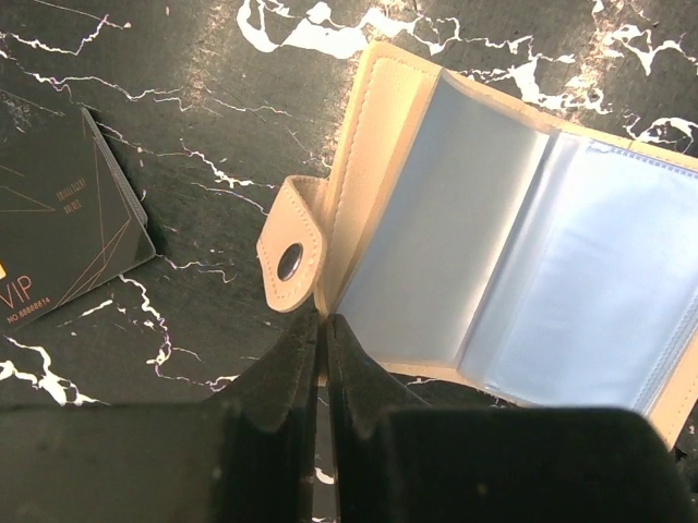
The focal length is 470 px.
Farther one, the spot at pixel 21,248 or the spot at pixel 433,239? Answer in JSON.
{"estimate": "spot at pixel 21,248"}
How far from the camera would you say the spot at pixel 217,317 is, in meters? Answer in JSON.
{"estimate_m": 0.199}
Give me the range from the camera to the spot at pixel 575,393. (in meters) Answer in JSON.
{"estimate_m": 0.176}
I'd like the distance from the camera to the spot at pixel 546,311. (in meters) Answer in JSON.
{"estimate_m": 0.173}
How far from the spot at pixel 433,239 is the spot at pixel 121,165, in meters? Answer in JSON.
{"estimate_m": 0.132}
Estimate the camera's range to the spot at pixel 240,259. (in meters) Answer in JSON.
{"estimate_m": 0.193}
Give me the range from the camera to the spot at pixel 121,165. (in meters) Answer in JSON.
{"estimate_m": 0.192}
